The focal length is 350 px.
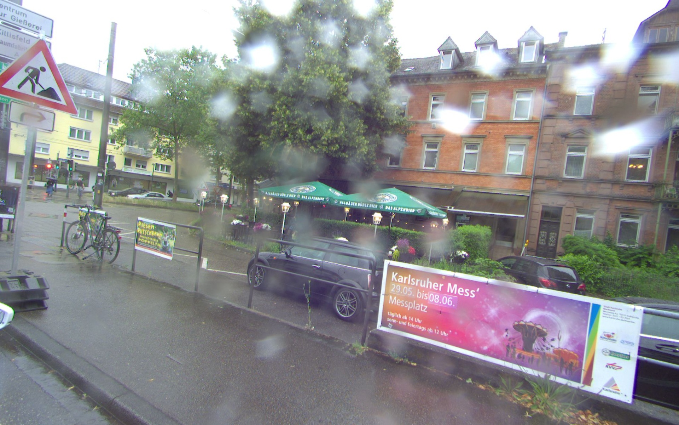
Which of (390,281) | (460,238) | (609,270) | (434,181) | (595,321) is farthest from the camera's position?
(434,181)

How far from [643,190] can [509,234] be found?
7.29 meters

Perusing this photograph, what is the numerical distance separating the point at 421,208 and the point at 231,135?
15056 mm

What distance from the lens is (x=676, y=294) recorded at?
15.2 m

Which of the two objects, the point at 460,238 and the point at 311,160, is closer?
the point at 460,238

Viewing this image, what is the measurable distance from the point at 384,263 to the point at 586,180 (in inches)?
758

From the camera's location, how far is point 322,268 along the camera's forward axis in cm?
693

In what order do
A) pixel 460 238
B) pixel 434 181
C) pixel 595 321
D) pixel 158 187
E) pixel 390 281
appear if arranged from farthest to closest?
1. pixel 158 187
2. pixel 434 181
3. pixel 460 238
4. pixel 390 281
5. pixel 595 321

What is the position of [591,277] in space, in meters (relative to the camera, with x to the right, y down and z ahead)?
(10.50, 2.24, 14.64)

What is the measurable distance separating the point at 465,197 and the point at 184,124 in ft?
97.1

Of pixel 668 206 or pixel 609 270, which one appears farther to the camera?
pixel 668 206

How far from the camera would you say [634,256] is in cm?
1865

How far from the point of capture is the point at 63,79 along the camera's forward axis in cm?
413

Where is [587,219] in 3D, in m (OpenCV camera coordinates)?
(15.07, -0.14, 21.33)

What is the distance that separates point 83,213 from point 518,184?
2283 cm

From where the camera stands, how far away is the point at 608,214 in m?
20.2

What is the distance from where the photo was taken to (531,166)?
73.0ft

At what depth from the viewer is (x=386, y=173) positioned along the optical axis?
1063 inches

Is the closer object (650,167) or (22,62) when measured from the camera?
(22,62)

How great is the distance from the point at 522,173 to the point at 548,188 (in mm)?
1830

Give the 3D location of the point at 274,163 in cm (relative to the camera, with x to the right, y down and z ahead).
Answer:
(-362, -307, 1903)

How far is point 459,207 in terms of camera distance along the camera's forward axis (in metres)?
21.8

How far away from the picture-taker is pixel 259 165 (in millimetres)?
20950
